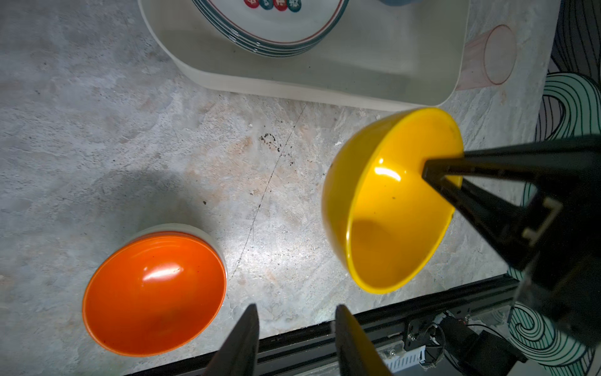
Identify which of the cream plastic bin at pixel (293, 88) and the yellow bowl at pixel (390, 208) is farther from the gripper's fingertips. the cream plastic bin
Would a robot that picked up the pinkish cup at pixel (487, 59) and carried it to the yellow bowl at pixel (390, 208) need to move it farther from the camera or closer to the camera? closer
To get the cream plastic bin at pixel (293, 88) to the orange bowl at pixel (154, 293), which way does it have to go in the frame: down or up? down
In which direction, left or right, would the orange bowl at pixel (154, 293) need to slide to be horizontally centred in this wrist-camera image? right
